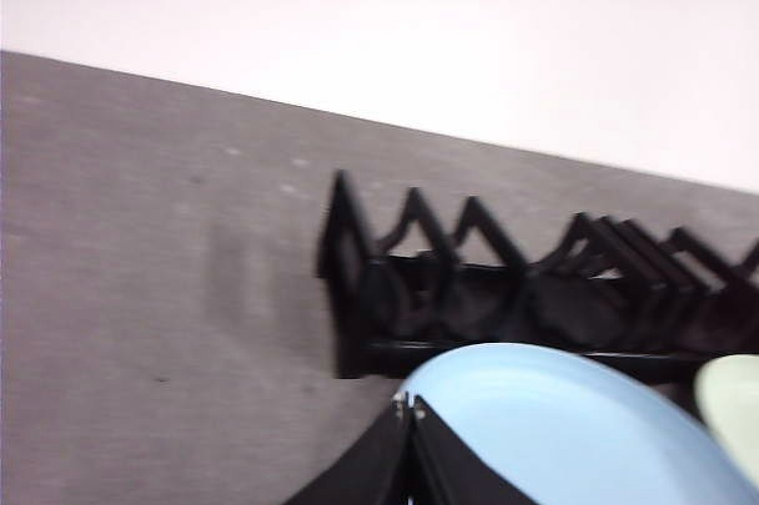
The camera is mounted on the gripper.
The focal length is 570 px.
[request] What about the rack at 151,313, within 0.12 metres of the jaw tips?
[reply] No.
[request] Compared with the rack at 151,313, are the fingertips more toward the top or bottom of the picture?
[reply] The fingertips are nearer the bottom of the picture than the rack at 151,313.
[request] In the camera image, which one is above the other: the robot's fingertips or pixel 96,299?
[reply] Pixel 96,299 appears above the robot's fingertips in the camera image.
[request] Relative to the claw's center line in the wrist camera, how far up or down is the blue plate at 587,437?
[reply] Offset is 0.122 metres down.
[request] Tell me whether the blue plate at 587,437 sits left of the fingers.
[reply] No.
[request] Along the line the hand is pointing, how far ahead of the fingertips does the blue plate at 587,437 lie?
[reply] 0.171 metres or so.
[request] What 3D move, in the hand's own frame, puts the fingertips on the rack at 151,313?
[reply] You'd move 0.147 metres left, 0.049 metres down and 0.187 metres forward.
